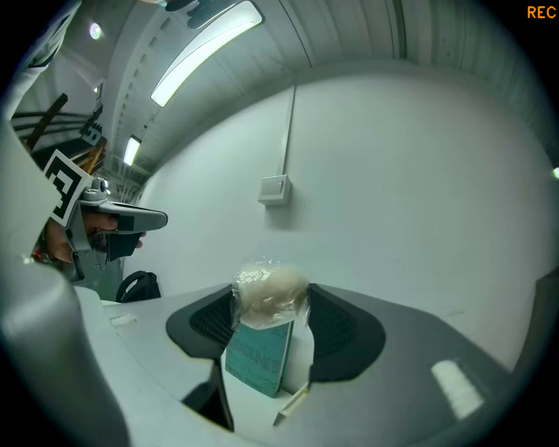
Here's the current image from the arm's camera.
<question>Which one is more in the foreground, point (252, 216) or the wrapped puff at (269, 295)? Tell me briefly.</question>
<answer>The wrapped puff at (269, 295) is nearer the lens.</answer>
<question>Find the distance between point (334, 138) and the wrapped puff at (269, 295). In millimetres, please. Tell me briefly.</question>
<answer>Around 492mm.</answer>
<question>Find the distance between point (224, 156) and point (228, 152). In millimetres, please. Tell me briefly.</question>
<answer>Estimated: 35mm.</answer>
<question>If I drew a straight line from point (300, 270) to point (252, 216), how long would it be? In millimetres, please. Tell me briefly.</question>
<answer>Estimated: 233mm.</answer>
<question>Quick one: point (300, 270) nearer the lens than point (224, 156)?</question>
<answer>Yep</answer>
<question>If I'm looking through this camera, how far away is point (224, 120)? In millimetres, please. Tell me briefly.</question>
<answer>Estimated at 926mm.</answer>
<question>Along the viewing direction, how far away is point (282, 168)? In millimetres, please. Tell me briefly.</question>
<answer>Roughly 437mm from the viewpoint.</answer>
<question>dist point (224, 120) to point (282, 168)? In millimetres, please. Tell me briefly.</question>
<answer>It comes to 945mm.</answer>
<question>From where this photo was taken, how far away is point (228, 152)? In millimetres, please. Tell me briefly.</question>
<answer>Somewhere near 671mm.</answer>
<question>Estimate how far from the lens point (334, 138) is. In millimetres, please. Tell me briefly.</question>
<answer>390mm.</answer>
